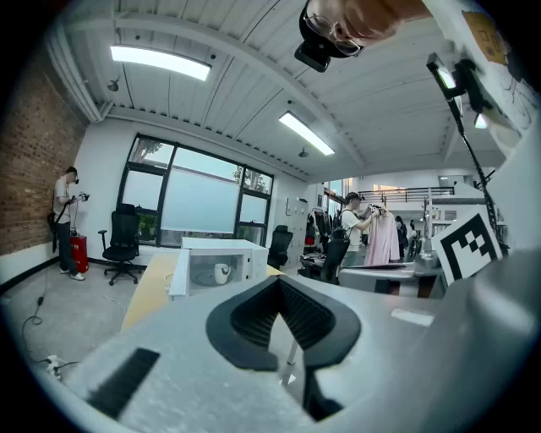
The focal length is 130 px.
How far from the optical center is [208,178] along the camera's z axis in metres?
2.604

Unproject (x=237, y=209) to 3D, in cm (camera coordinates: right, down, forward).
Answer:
(-82.3, -14.1, 299.8)

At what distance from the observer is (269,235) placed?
10.881 feet

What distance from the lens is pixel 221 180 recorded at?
9.080 ft

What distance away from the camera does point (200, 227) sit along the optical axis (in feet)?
8.258

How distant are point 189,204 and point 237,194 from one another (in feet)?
3.655

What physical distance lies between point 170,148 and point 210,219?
5.876 ft

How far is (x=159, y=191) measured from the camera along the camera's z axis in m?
2.046

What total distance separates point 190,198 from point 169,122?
1634mm

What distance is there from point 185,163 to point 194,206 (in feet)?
3.150

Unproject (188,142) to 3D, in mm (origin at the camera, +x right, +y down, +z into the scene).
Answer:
(-1728, -1511, 2162)

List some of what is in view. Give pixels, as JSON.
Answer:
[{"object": "cup", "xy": [221, 273]}, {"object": "person", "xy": [63, 219]}]

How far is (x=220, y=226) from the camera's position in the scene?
275.5 cm

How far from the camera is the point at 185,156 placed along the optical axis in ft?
7.549

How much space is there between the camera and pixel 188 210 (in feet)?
7.778
